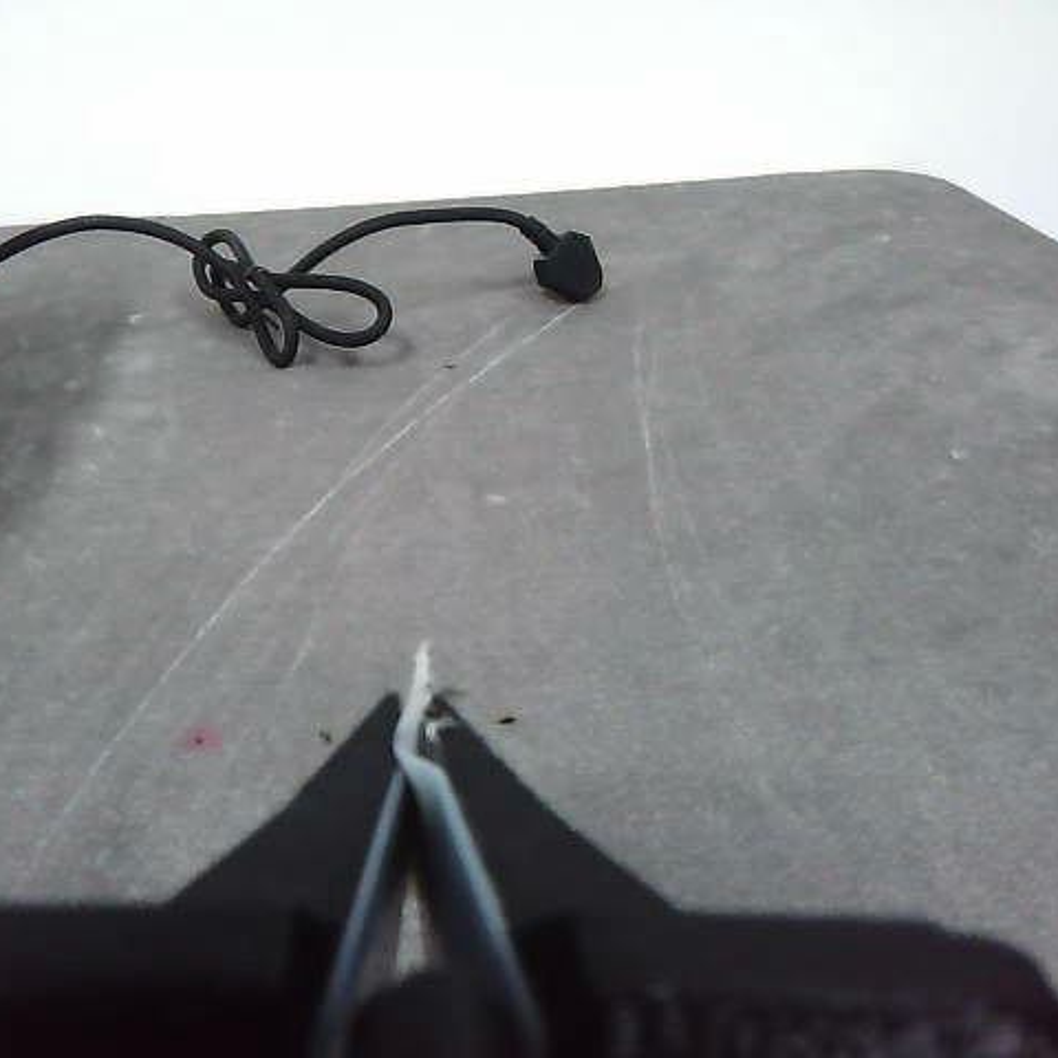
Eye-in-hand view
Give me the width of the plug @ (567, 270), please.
Approximately 3.6 cm

